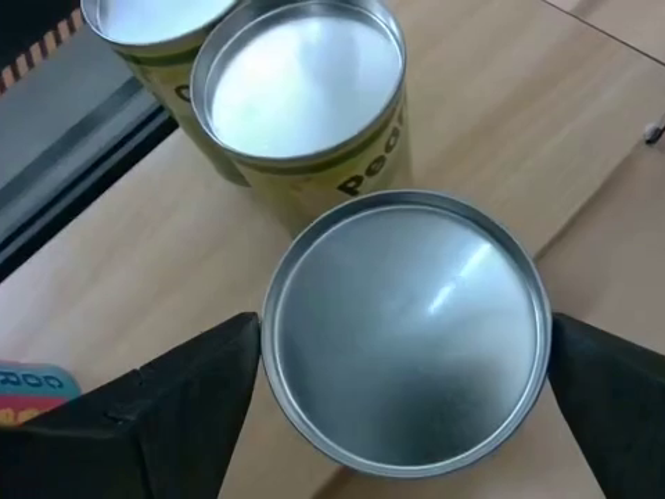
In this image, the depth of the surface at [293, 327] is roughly 96 millimeters.
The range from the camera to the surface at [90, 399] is 66 millimeters.
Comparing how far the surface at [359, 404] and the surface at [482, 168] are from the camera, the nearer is the surface at [359, 404].
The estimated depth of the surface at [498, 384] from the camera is 82 millimeters.
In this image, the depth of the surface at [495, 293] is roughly 87 millimeters.
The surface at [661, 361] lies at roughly 74 millimeters from the camera.
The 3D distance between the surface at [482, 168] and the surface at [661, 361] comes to 156 millimeters.
